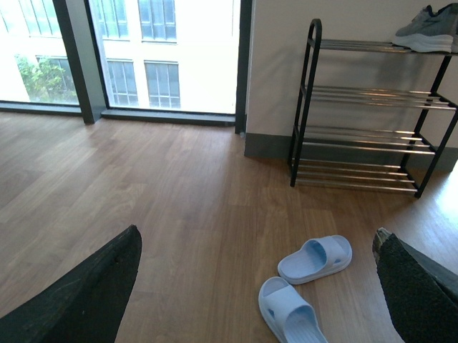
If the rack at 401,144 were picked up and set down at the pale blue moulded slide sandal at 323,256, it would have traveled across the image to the left.
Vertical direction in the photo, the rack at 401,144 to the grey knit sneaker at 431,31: up.
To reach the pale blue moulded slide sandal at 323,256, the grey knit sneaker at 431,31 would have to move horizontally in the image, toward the left.
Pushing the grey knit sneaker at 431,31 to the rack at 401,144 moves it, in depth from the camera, farther
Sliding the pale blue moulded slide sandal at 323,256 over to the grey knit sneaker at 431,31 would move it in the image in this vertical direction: up.
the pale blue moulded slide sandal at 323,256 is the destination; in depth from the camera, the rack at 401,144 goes closer
